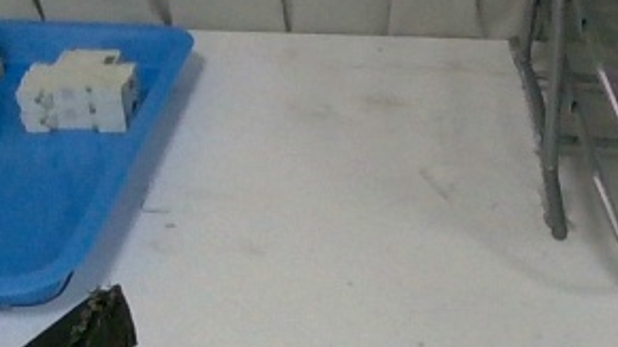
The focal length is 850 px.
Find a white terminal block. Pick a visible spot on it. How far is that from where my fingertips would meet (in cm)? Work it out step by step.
Where the fingertips would meet: at (459, 300), depth ≈ 10.2 cm
White terminal block: at (84, 88), depth ≈ 61.9 cm
Ahead = object depth - fingertip depth = 61.9 - 10.2 = 51.7 cm
Right of the fingertips ≈ -22.8 cm
Down from the fingertips ≈ -4.5 cm
Total distance = sqrt(ahead^2 + right^2 + down^2) = sqrt(51.7^2 + (-22.8)^2 + (-4.5)^2) = 56.7 cm
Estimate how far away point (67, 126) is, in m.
0.631
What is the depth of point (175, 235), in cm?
53.1
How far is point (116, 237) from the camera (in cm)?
52.7
